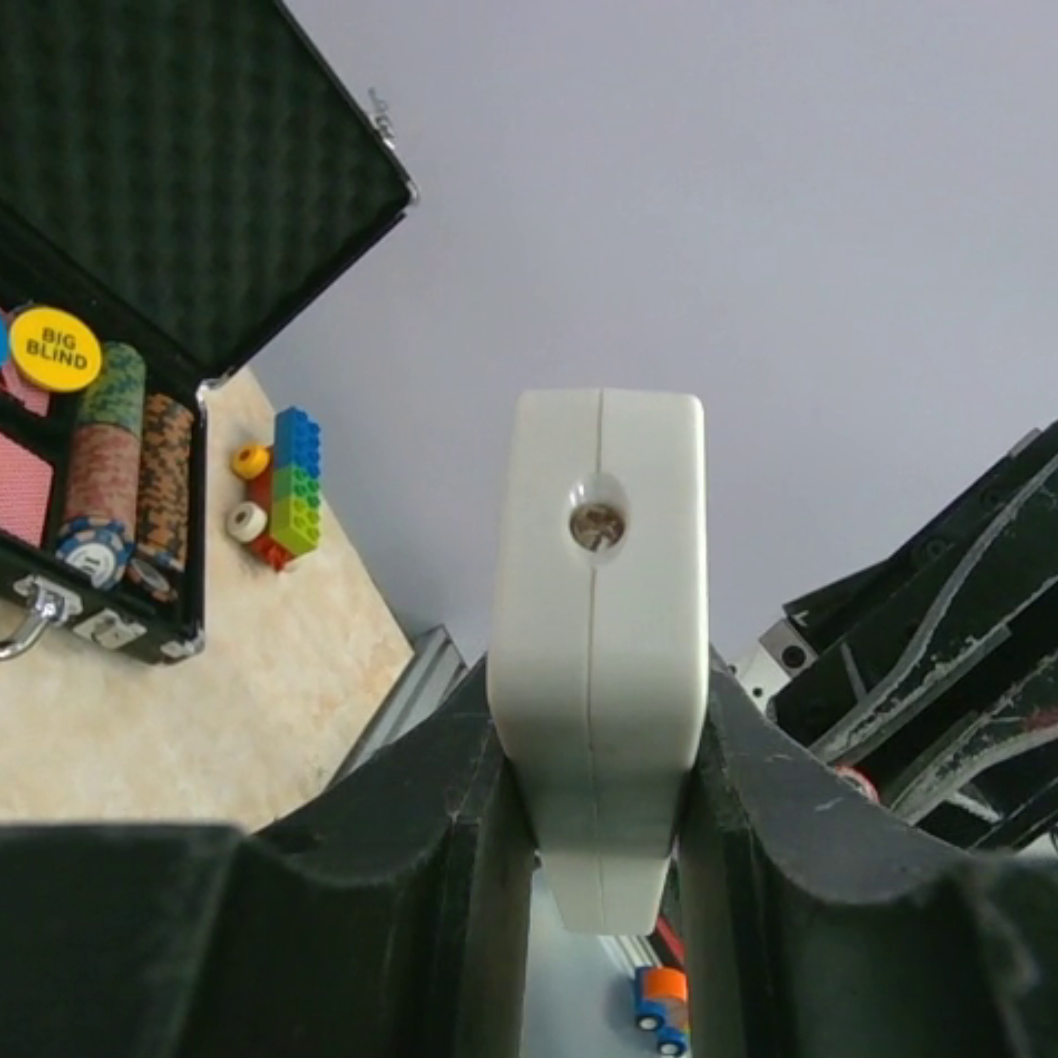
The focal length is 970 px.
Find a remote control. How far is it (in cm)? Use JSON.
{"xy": [604, 647], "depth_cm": 8.8}
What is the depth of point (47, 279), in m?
0.57
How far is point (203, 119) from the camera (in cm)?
57.8
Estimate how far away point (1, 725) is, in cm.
45.9
